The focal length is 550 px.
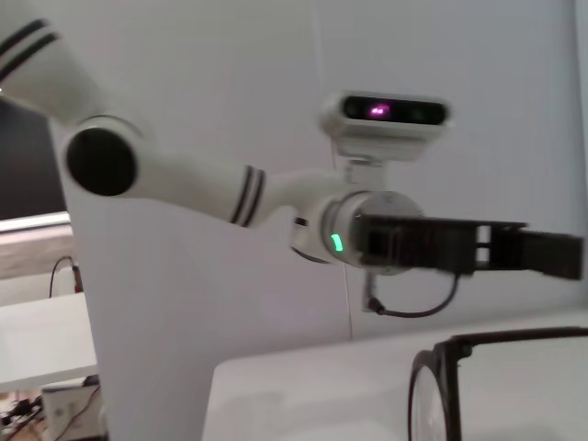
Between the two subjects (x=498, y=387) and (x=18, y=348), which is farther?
(x=18, y=348)

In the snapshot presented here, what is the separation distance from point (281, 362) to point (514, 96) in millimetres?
521

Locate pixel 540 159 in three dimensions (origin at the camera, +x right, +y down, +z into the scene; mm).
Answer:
(367, -95, 857)

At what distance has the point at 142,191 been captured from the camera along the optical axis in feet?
1.466

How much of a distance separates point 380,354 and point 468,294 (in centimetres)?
18.0

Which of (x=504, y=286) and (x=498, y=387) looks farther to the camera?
(x=504, y=286)

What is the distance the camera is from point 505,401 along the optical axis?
65.1 cm

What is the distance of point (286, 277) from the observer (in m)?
0.833

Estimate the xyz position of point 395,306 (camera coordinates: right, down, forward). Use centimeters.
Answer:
(14.7, 13.1, 86.1)

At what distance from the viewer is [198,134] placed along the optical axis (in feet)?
2.560

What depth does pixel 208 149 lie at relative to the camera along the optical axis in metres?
0.785

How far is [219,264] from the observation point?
818 mm

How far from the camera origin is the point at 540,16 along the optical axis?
2.679ft

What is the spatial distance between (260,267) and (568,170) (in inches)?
19.54

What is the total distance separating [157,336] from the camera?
82.3cm

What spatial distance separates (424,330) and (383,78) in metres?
0.390

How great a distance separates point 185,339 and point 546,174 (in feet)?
1.980

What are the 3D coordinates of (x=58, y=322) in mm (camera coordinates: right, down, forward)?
(-432, 179, 1004)

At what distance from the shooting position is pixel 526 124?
0.844 meters

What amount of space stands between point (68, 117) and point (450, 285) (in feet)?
2.055
